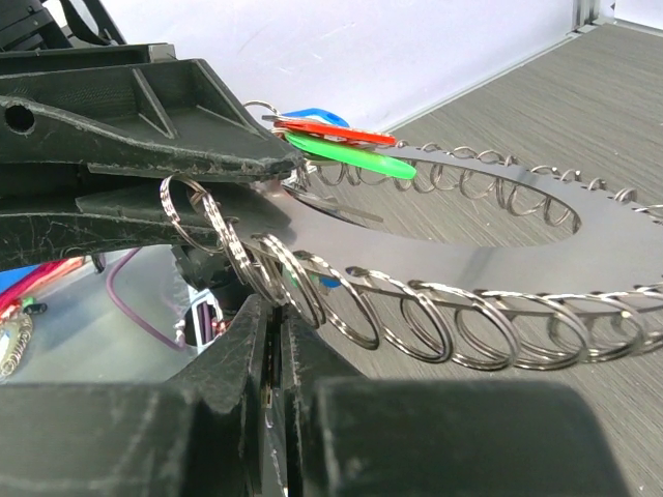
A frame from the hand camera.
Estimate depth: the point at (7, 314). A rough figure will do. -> About 78 centimetres.
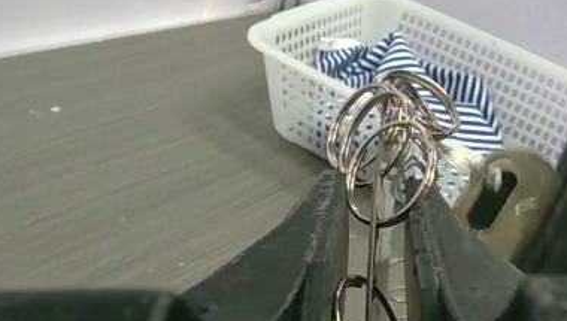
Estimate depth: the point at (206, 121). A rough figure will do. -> About 65 centimetres.
